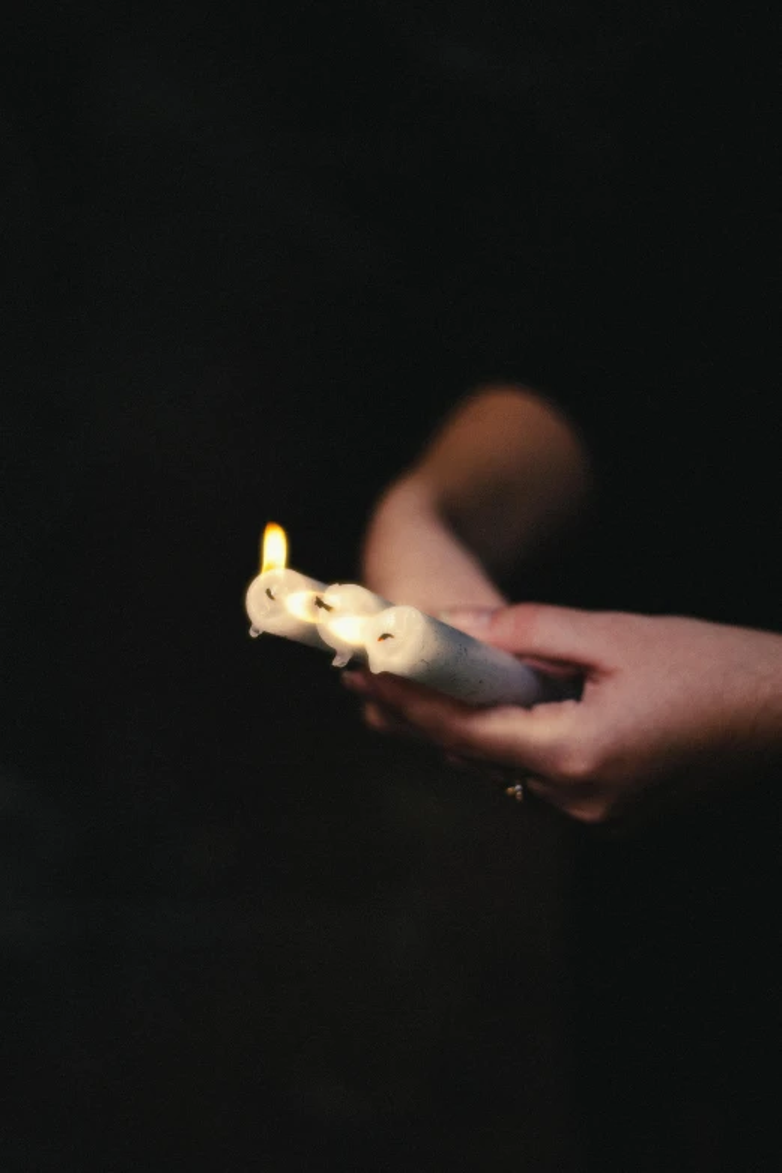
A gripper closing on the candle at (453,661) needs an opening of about 0.024 metres.
